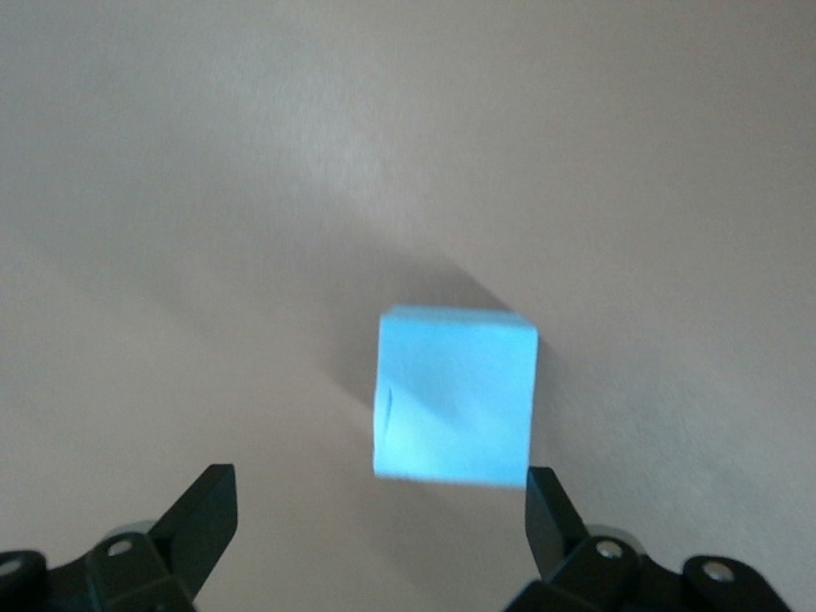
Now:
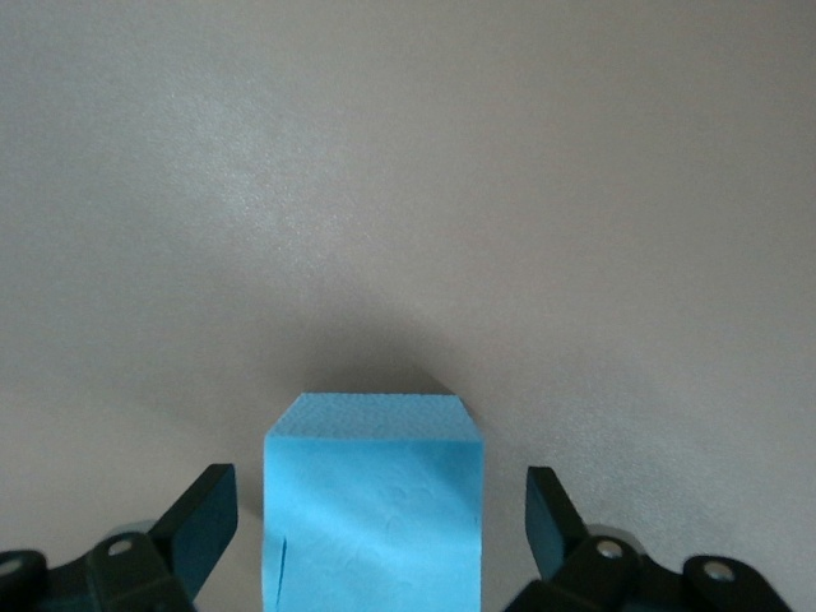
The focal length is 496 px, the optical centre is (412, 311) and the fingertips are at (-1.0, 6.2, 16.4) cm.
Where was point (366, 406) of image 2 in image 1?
[449, 313]
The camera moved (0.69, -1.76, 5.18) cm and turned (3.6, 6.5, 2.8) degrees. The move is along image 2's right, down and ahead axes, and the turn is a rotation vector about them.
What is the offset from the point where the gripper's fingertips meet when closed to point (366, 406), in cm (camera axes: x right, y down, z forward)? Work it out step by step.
Same point in image 1: (449, 313)
Lens distortion: small
With the camera's turn undone = (449, 313) rotated by (-3.6, -6.5, -2.8) degrees = (393, 344)
Parallax in y = 344 - 406 = -62 px
Pixels from centre = 344 - 311 = 33 px
Depth = (focal length * move down - pixels from centre * move ahead) / parallax = (496 * (-1.76) - 33 * 5.18) / (-62) = (-872.96 - 170.94) / (-62) = -1043.9 / (-62) = 16.8 cm
Right of the camera = (x - centre x) * depth / focal length = (366 - 412) * 16.8 / 496 = -1.6 cm
Down from the camera = (y - centre y) * depth / focal length = (406 - 311) * 16.8 / 496 = 3.2 cm
Offset = (right, down, depth) - fingertips = (-1.6, 3.2, 16.8) - (-1.0, 6.2, 16.4) = (-0.6, -3.0, 0.4) cm
Is that point where the fingertips would close? no
